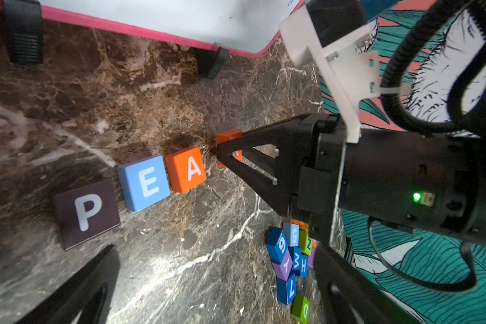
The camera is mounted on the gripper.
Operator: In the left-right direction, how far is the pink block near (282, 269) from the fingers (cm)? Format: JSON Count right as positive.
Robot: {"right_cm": 9.2}
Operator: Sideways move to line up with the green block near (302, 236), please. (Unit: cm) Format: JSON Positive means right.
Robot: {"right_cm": 14.5}
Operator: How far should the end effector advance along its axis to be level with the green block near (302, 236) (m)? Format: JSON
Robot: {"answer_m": 0.166}
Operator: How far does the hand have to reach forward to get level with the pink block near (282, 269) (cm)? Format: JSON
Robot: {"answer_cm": 10.6}
